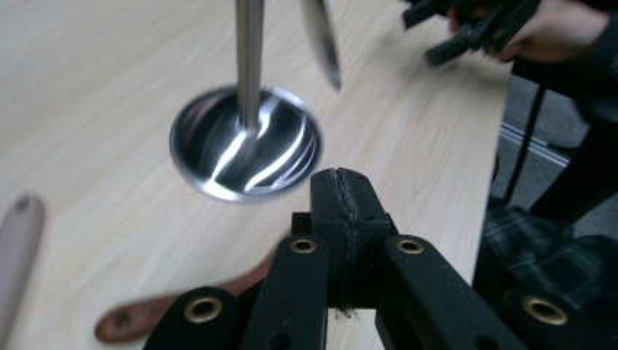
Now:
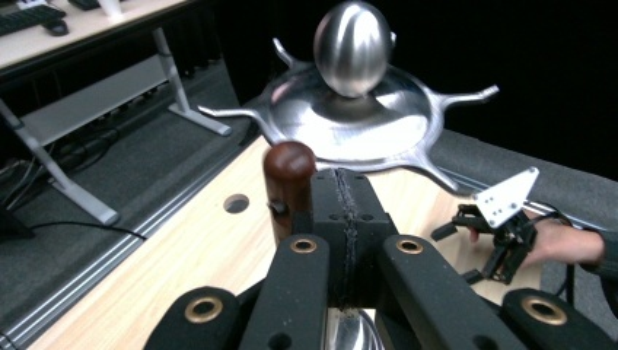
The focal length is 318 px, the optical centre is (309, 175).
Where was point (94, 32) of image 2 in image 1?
out of view
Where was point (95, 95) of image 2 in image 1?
out of view
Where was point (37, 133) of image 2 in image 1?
out of view
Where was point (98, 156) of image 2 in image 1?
out of view
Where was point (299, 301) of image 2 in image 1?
on the gripper
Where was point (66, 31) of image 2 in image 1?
out of view
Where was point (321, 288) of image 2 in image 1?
on the gripper
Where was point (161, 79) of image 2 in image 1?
out of view
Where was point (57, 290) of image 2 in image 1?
out of view
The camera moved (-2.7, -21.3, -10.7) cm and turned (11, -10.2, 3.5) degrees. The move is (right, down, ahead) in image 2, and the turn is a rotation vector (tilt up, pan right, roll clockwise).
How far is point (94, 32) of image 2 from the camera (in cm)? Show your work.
In image 1: out of view, so can't triangulate
Depth ≈ 97.8 cm
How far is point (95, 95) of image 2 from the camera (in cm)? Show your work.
In image 1: out of view, so can't triangulate
Depth ≈ 153.4 cm
